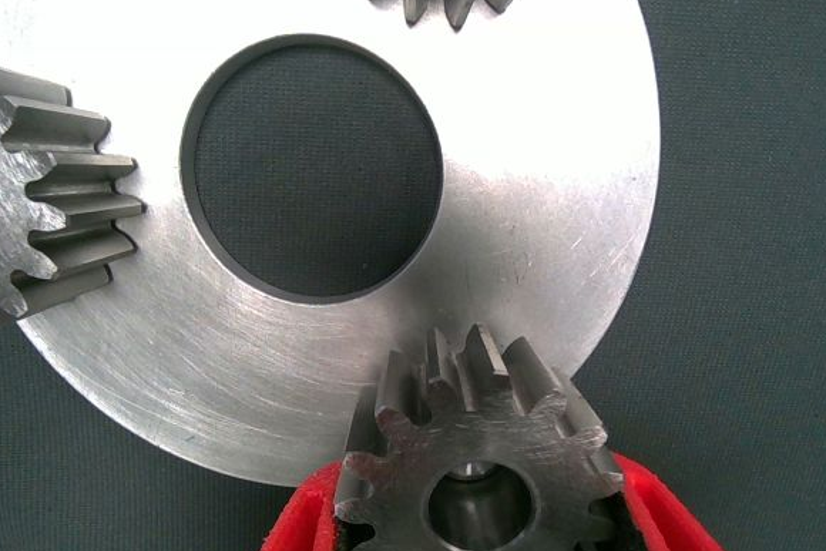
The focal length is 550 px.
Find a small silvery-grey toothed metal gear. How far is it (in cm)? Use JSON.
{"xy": [476, 524], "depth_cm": 8.2}
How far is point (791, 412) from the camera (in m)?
0.13
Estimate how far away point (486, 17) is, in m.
0.10
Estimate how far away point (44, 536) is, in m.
0.13
